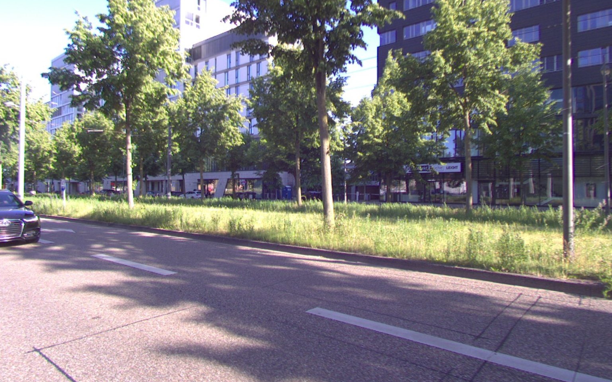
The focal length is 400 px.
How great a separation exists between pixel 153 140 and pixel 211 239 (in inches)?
1109

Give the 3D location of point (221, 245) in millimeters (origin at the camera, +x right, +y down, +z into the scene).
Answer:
(-2223, 1385, 10396)

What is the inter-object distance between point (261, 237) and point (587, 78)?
1531 inches

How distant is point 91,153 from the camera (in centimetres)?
4246

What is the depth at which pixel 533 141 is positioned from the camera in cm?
2529

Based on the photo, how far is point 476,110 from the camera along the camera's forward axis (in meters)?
21.1

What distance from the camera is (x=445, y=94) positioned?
21.6 metres

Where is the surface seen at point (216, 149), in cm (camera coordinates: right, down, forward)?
(-689, -312, 3012)

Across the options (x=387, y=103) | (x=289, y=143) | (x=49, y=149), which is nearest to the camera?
(x=289, y=143)

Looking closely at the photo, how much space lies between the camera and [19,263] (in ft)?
26.1

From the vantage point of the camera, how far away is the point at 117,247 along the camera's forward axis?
1019cm

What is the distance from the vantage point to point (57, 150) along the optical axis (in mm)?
48016

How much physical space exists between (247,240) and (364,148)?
22.5 m

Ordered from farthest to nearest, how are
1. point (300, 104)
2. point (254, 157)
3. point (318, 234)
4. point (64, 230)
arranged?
point (254, 157), point (300, 104), point (64, 230), point (318, 234)

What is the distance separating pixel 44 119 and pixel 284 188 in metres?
39.7

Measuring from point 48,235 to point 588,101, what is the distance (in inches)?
1669

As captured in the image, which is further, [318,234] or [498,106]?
[498,106]

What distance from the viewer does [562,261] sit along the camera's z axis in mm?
6895

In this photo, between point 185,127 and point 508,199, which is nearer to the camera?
point 185,127

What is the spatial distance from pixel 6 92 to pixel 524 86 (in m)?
38.5

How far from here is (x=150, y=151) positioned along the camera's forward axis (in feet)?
117

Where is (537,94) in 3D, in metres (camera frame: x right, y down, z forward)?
(15.20, -6.16, 26.62)

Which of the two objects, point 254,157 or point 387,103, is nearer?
point 387,103
